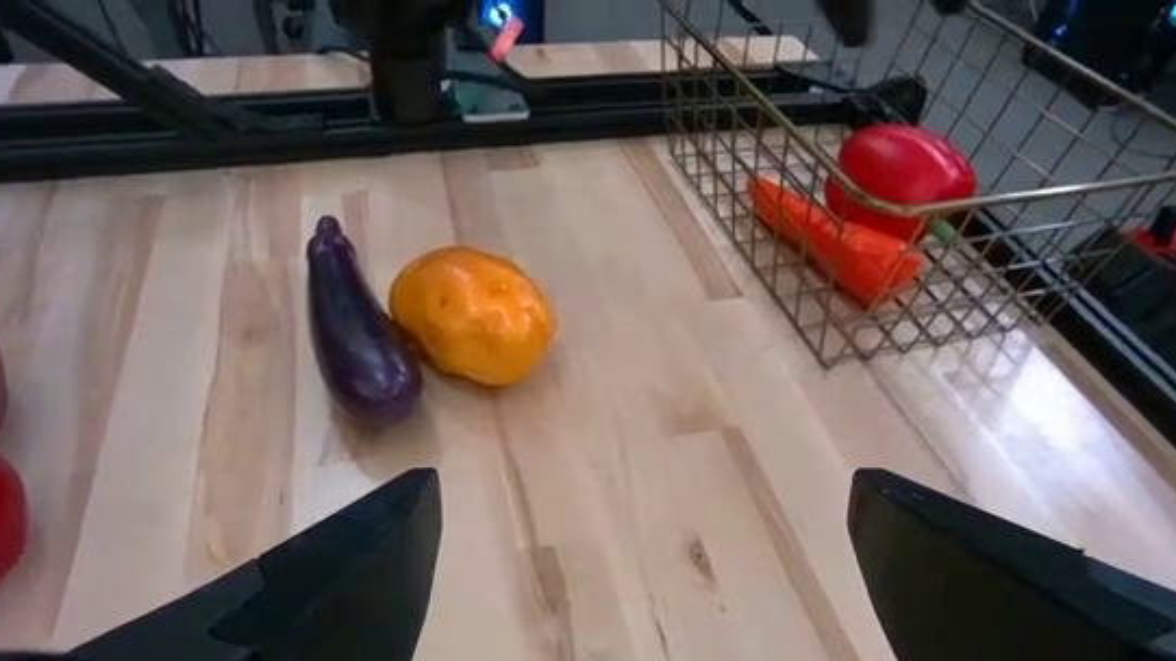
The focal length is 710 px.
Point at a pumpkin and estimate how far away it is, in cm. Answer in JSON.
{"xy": [472, 312], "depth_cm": 33.9}
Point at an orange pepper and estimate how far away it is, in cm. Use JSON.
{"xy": [872, 264], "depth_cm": 41.5}
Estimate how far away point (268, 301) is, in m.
0.410
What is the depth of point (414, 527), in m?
0.092
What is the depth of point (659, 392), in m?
0.380
